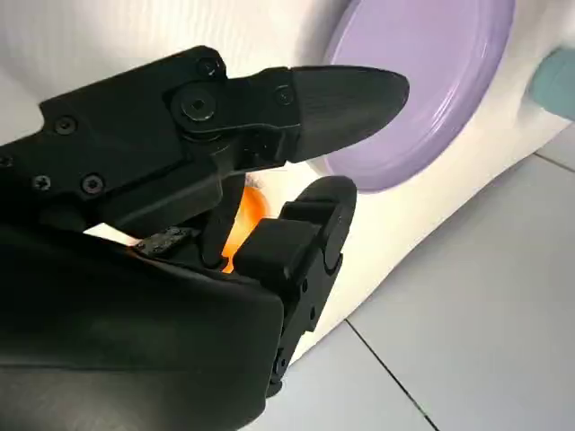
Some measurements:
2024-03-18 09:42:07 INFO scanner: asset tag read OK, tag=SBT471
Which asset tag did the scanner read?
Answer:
The scanner read asset tag SBT471.
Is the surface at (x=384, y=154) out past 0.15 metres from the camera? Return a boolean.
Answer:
true
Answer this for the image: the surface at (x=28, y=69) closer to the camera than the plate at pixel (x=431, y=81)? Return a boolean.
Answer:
true
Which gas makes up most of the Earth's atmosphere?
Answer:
Nitrogen
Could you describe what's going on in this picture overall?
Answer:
A black robotic gripper reaches in from the left over a pale surface, with a purple plate near the top and something bright orange partly hidden behind its fingers. A teal object is cut off at the right edge, and light grey tiles fill the lower right.
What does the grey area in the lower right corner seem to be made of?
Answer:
Smooth tiles, by the look of it
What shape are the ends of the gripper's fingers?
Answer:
The ends of the fingers are rounded.
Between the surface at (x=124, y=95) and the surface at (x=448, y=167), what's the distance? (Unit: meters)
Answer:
0.406 metres
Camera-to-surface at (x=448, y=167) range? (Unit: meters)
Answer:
0.408 metres
